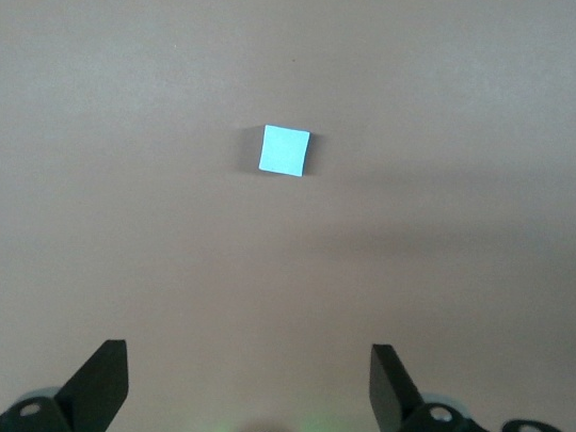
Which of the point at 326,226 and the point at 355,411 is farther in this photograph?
the point at 355,411

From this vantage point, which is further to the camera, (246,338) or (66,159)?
(246,338)

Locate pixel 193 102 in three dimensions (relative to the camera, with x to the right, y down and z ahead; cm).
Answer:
(-13.6, -16.3, 58.9)

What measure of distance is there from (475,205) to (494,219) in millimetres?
39

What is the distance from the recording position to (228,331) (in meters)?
0.672

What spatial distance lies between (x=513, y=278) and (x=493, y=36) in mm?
370

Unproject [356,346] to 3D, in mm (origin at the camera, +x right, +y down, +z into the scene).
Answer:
(113, 214, 686)

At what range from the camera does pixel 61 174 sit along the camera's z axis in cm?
60.4

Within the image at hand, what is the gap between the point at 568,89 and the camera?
1.986 ft

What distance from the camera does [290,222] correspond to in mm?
635

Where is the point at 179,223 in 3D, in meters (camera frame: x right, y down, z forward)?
(-0.166, 0.011, 0.628)

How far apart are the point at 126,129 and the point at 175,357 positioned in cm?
37.5

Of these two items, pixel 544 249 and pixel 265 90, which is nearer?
pixel 265 90

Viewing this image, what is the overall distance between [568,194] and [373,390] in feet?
2.099

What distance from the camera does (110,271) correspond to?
0.641 metres

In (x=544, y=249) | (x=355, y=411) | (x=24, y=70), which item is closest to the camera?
(x=24, y=70)

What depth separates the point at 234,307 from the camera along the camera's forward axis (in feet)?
2.174

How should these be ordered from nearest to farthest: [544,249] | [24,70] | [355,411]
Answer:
[24,70]
[544,249]
[355,411]

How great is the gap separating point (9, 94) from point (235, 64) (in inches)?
12.95

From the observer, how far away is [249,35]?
57.2cm

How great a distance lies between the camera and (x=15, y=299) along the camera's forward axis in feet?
2.119

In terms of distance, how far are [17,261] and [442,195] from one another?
0.667 m

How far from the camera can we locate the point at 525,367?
27.82 inches
